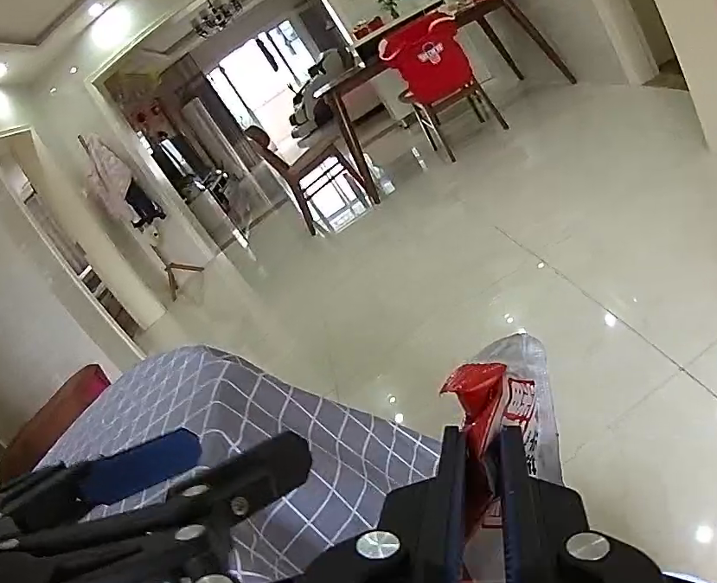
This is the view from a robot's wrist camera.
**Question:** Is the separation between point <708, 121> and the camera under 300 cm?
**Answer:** Yes.

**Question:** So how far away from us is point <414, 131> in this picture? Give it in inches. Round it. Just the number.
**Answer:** 152

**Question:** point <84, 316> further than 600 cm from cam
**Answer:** No.

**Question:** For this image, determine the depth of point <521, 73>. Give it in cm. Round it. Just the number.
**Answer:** 337

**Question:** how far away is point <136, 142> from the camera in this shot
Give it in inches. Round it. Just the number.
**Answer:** 162

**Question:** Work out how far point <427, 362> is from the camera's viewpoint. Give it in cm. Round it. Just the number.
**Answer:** 152

